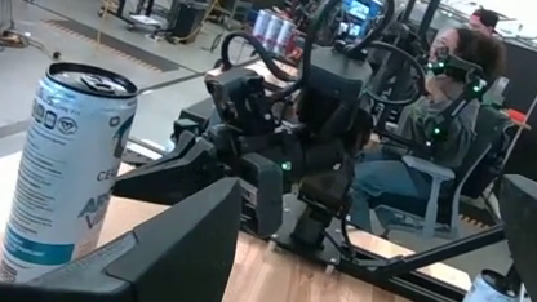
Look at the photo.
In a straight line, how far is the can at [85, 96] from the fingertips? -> Approximately 21.9 cm.
